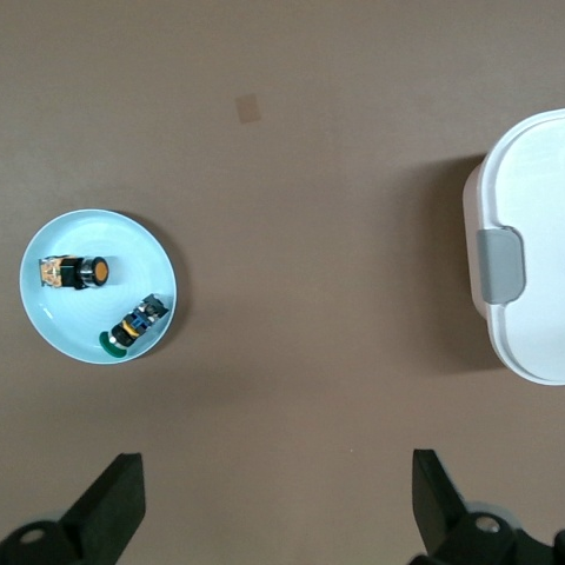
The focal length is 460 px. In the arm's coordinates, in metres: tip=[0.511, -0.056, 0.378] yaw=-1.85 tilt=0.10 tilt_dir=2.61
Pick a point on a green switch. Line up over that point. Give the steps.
Green switch: pixel (131, 328)
Spot straight below the gripper: (309, 278)
Gap right in the picture ≈ -0.202 m
Gap up in the picture ≈ -0.047 m
Picture right, in the arm's axes = (cos(yaw), sin(yaw)) = (cos(-1.85), sin(-1.85)) = (-0.276, -0.961)
Picture up, in the arm's axes = (-sin(yaw), cos(yaw)) = (0.961, -0.276)
Move = gap right × picture right + gap up × picture up = -0.202 × (-0.276, -0.961) + (-0.047) × (0.961, -0.276) = (0.011, 0.207) m
Target = tip + move = (0.511, -0.056) + (0.011, 0.207) = (0.522, 0.151) m
Length of the move = √(0.011² + 0.207²) = 0.207 m
Lined up to begin with (within 0.02 m)? 0.207 ≥ 0.02, so no
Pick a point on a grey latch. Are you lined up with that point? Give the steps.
Grey latch: pixel (503, 264)
Spot straight below the gripper: (309, 278)
Gap right in the picture ≈ 0.167 m
Gap up in the picture ≈ 0.037 m
Picture right, in the arm's axes = (cos(yaw), sin(yaw)) = (cos(-1.85), sin(-1.85)) = (-0.276, -0.961)
Picture up, in the arm's axes = (-sin(yaw), cos(yaw)) = (0.961, -0.276)
Move = gap right × picture right + gap up × picture up = 0.167 × (-0.276, -0.961) + 0.037 × (0.961, -0.276) = (-0.011, -0.171) m
Target = tip + move = (0.511, -0.056) + (-0.011, -0.171) = (0.500, -0.227) m
Length of the move = √((-0.011)² + (-0.171)²) = 0.171 m
Lined up (within 0.02 m)? 0.171 ≥ 0.02, so no
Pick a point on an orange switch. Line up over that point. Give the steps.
Orange switch: pixel (75, 271)
Spot straight below the gripper: (309, 278)
Gap right in the picture ≈ -0.265 m
Gap up in the picture ≈ 0.018 m
Picture right, in the arm's axes = (cos(yaw), sin(yaw)) = (cos(-1.85), sin(-1.85)) = (-0.276, -0.961)
Picture up, in the arm's axes = (-sin(yaw), cos(yaw)) = (0.961, -0.276)
Move = gap right × picture right + gap up × picture up = -0.265 × (-0.276, -0.961) + 0.018 × (0.961, -0.276) = (0.090, 0.250) m
Target = tip + move = (0.511, -0.056) + (0.090, 0.250) = (0.601, 0.194) m
Length of the move = √(0.090² + 0.250²) = 0.266 m
Lined up to begin with (within 0.02 m)? 0.266 ≥ 0.02, so no
